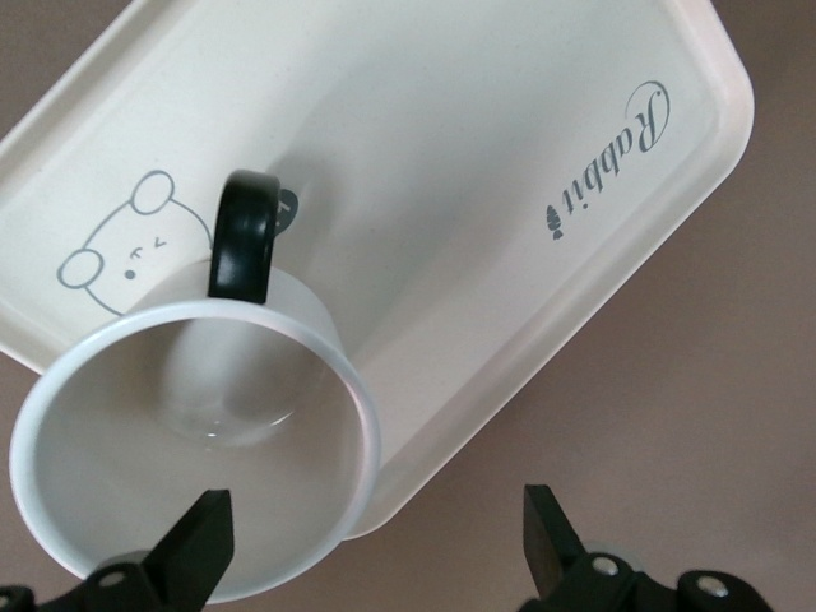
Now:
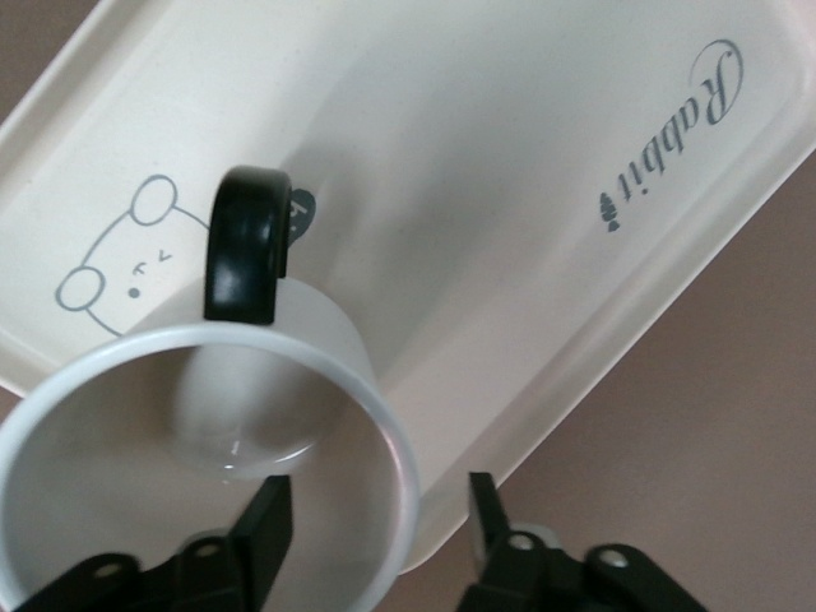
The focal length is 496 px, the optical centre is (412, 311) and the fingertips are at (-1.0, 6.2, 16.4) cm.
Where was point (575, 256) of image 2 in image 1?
[524, 260]
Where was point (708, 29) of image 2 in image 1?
[641, 71]
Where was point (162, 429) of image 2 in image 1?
[152, 398]
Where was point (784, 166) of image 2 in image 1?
[701, 191]
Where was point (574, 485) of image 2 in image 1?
[517, 461]
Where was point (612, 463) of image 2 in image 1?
[550, 442]
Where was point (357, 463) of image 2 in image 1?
[328, 433]
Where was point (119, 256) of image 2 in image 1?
[118, 241]
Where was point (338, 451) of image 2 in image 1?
[312, 421]
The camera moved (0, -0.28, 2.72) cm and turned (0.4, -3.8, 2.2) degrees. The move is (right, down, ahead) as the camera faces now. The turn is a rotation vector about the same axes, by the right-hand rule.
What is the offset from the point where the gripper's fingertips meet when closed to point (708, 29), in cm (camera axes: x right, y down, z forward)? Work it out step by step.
Same point in image 1: (641, 71)
Lens distortion: small
With the camera's turn undone = (641, 71) rotated by (-0.4, 3.8, -2.2) degrees = (672, 58)
Shift in x = 672 - 708 = -36 px
Pixels from centre = 672 - 412 = 260 px
Depth = (focal length * move right - pixels from centre * move ahead) / shift = (496 * 0 - 260 * 2.72) / (-36) = (0 - 707.2) / (-36) = -707.2 / (-36) = 19.6 cm
Right of the camera ≈ 11.8 cm
Down from the camera ≈ -11.3 cm
From the fingertips = (right, down, depth) - fingertips = (11.8, -11.3, 19.6) - (-1.0, 6.2, 16.4) = (12.8, -17.5, 3.2) cm
Between the fingers? no
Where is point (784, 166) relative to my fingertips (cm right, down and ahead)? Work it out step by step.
Same point in image 1: (701, 191)
Lens distortion: small
With the camera's turn undone = (701, 191) rotated by (-0.4, 3.8, -2.2) degrees = (741, 178)
Shift in x = 741 - 784 = -43 px
Pixels from centre = 741 - 412 = 329 px
Depth = (focal length * move right - pixels from centre * move ahead) / shift = (496 * 0 - 329 * 2.72) / (-43) = (0 - 894.88) / (-43) = -894.88 / (-43) = 20.8 cm
Right of the camera ≈ 15.8 cm
Down from the camera ≈ -6.2 cm
From the fingertips = (right, down, depth) - fingertips = (15.8, -6.2, 20.8) - (-1.0, 6.2, 16.4) = (16.8, -12.4, 4.4) cm
Between the fingers? no
